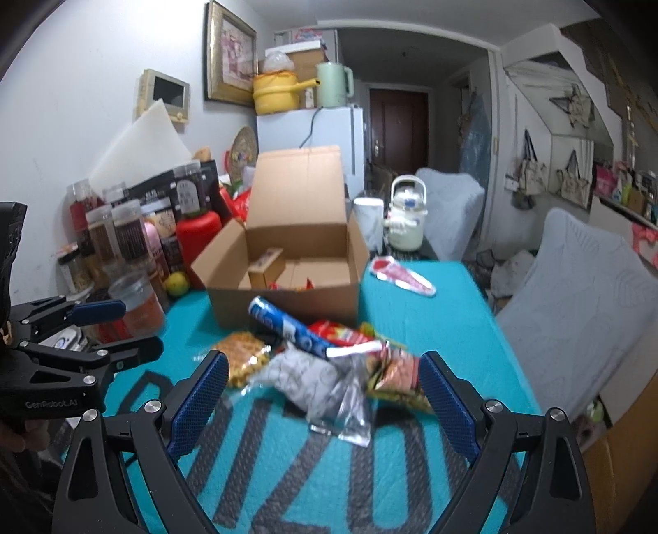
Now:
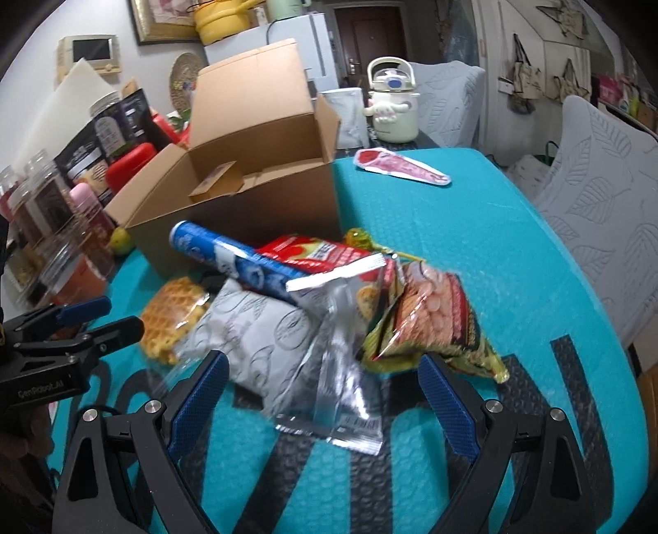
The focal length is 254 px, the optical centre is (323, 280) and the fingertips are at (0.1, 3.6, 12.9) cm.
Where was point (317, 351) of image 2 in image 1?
[344, 386]
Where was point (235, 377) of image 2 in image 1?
[293, 396]
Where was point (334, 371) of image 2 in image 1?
[351, 397]
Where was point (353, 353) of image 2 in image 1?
[362, 388]
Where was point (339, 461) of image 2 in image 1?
[345, 449]
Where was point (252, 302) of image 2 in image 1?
[307, 358]
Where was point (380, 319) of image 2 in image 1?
[376, 374]
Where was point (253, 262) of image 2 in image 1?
[306, 335]
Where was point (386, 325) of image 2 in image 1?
[379, 376]
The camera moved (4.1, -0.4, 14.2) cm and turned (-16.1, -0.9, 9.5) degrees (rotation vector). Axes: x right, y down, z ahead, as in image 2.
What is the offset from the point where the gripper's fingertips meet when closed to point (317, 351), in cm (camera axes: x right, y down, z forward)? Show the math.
Same point in image 1: (344, 386)
Lens distortion: too large to triangulate
Estimated depth ≈ 13.0 cm
Right of the camera = (x - centre x) · depth / focal length = (317 - 323) · 13.0 / 254 = -0.3 cm
Down from the camera = (y - centre y) · depth / focal length = (351 - 280) · 13.0 / 254 = 3.6 cm
Offset = (right, down, depth) - fingertips = (-0.3, 3.6, 13.0) - (0.1, 3.6, 12.9) = (-0.4, 0.0, 0.1) cm
If I closed now, would that point be between the fingertips? yes
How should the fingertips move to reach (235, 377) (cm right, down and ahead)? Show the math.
Same point in image 1: (293, 396)
Lens distortion: too large to triangulate
Estimated depth ≈ 14.2 cm
Right of the camera ≈ -5.4 cm
Down from the camera ≈ 6.0 cm
Offset = (right, down, depth) - fingertips = (-5.4, 6.0, 14.2) - (0.1, 3.6, 12.9) = (-5.5, 2.4, 1.3) cm
If I closed now, would that point be between the fingertips? no
